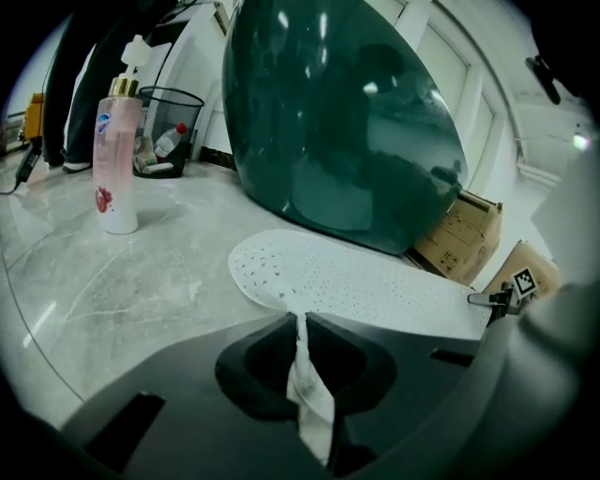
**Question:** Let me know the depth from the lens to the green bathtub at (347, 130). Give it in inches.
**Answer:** 9.8

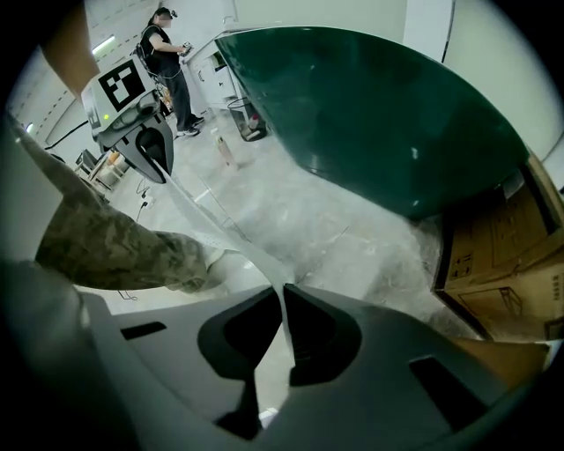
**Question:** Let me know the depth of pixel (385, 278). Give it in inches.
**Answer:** 15.7

